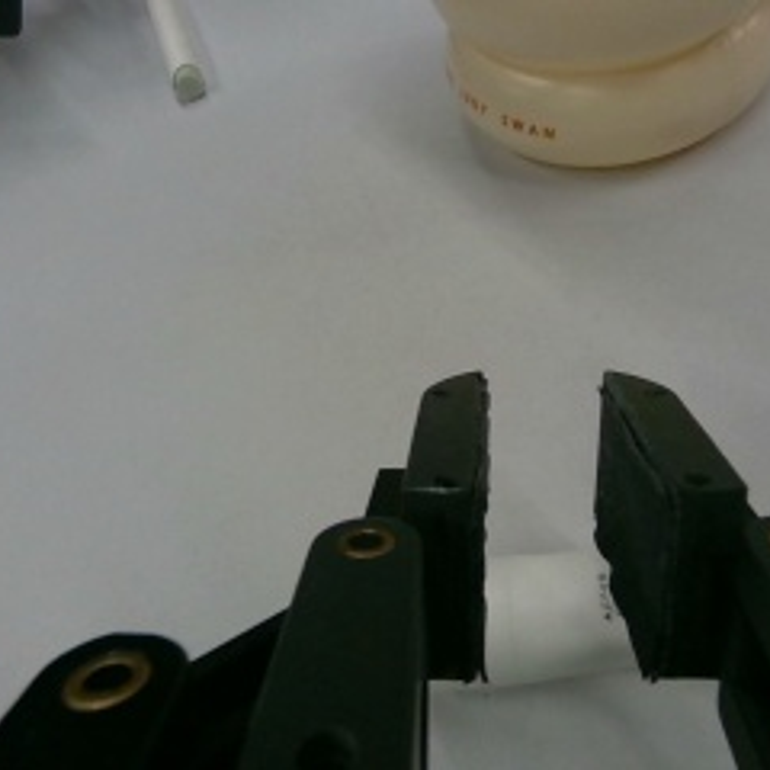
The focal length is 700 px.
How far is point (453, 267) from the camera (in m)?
0.202
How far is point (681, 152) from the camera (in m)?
0.210
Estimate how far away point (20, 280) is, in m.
0.238
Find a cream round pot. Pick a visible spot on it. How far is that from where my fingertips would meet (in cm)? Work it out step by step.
Where the fingertips would meet: pixel (538, 425), depth ≈ 11.2 cm
Cream round pot: pixel (614, 78), depth ≈ 18.2 cm
Ahead = object depth - fingertip depth = 18.2 - 11.2 = 7.0 cm
Right of the fingertips ≈ 2.6 cm
Down from the fingertips ≈ -8.7 cm
Straight-line distance = √(ahead² + right² + down²) = √(7.0² + 2.6² + (-8.7)²) = 11.5 cm
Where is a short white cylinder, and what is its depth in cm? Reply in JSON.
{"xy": [537, 620], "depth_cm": 13.3}
